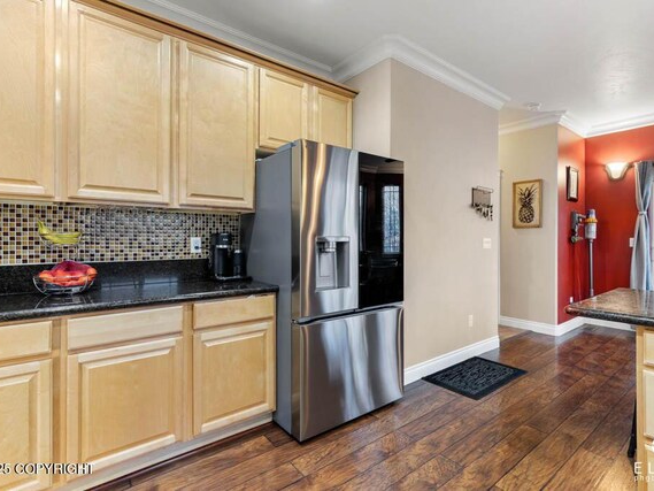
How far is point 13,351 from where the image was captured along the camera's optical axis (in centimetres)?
150

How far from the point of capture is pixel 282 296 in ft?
7.28

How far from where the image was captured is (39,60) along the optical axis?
1758 mm

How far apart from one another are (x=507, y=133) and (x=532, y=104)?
85cm

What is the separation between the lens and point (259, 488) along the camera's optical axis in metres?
1.72

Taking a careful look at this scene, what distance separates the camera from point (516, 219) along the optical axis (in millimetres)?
4683

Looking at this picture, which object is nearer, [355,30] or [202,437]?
[202,437]

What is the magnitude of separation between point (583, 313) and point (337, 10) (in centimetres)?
233

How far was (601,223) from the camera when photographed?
4.77 meters

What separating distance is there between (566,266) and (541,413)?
2802 millimetres

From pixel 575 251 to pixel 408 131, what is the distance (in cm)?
341

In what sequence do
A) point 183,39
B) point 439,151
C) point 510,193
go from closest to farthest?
point 183,39 < point 439,151 < point 510,193

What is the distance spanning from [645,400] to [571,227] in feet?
12.2

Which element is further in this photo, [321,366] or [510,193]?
[510,193]

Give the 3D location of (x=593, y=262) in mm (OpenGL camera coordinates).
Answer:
(3754, -243, -4864)

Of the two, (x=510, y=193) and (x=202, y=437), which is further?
(x=510, y=193)

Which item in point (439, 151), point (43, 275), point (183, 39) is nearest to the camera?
point (43, 275)

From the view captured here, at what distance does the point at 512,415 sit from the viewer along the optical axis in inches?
93.7

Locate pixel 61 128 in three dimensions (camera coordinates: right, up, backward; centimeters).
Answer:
(-134, 59, -181)

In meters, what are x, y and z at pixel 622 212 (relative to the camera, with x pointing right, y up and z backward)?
(3.91, 0.44, -4.56)

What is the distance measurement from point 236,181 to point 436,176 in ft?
5.89

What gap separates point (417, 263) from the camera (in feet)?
9.85

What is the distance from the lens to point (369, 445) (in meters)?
2.07
